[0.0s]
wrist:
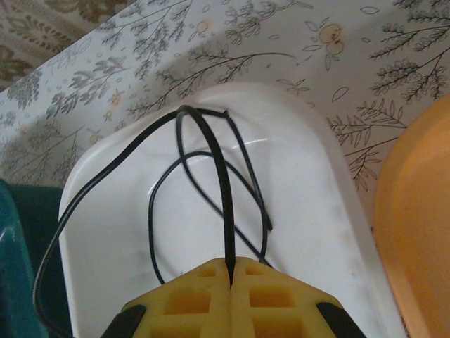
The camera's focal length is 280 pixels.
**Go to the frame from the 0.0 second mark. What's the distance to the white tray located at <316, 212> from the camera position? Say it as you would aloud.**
Sixteen centimetres.

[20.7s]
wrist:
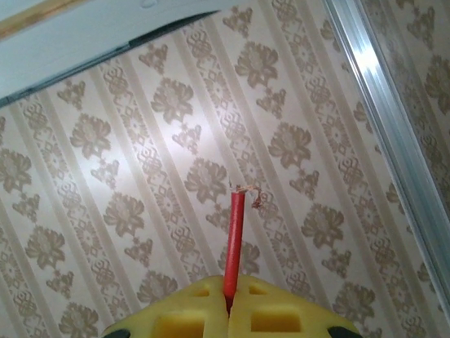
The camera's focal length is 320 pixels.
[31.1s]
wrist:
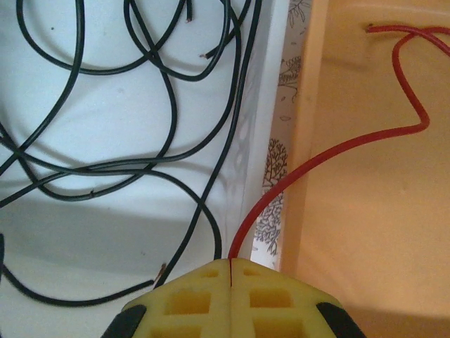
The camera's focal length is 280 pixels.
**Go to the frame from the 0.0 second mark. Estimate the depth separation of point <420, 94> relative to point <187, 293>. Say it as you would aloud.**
Eight centimetres.

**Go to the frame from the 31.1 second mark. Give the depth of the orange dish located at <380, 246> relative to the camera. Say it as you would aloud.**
Sixteen centimetres.

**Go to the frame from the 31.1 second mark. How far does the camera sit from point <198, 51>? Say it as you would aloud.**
Sixteen centimetres.

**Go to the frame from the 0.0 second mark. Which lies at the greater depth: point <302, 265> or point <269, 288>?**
Point <302, 265>.

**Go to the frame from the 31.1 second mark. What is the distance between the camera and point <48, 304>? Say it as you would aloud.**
Sixteen centimetres.

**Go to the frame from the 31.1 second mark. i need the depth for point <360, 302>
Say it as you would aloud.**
Sixteen centimetres.

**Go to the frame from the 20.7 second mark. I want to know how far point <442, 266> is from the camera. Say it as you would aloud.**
Forty-six centimetres.

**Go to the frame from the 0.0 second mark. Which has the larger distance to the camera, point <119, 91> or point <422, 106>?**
Point <119, 91>.

